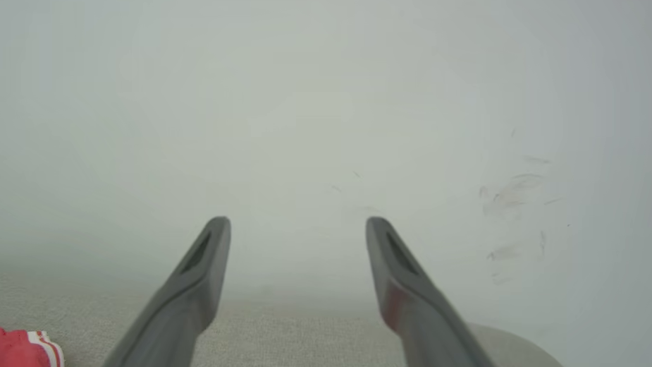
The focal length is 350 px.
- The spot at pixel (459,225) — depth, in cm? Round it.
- Approx. 53 centimetres.
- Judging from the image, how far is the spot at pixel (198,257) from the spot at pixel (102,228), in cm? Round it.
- Approx. 54 centimetres.
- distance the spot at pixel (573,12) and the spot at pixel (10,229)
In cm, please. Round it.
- Approx. 87 centimetres.
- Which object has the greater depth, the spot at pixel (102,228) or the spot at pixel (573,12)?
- The spot at pixel (102,228).
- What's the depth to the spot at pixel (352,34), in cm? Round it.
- Approx. 44 centimetres.
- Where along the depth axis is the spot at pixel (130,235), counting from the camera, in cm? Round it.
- Approx. 52 centimetres.
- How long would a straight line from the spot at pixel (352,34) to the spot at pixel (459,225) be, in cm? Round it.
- Approx. 31 centimetres.
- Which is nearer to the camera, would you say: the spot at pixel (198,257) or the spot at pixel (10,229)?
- The spot at pixel (198,257).
